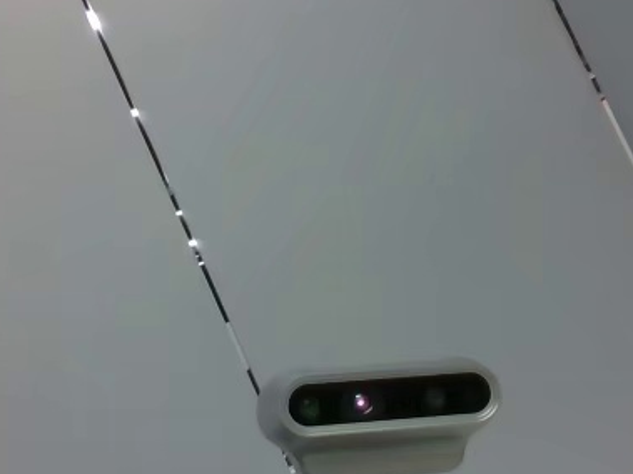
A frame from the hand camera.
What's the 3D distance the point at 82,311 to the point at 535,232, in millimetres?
Close to 407 millimetres.
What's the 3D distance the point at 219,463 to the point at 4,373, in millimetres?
Close to 196 millimetres.
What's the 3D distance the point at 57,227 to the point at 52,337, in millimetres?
Close to 96 millimetres.
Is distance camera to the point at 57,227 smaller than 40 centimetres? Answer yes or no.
No
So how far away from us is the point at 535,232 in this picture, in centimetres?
91.3 centimetres or so.
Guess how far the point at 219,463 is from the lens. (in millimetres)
Maybe 859 millimetres.
